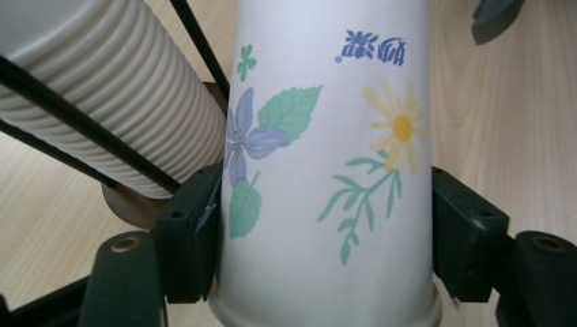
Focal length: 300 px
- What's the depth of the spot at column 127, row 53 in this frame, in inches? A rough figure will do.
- Maybe 4 in.
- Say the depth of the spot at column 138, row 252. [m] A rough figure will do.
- It's about 0.06 m away.
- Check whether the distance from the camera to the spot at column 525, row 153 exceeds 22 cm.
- no
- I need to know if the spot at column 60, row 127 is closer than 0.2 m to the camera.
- yes
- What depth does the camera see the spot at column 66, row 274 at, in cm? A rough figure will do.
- Estimated at 17 cm.
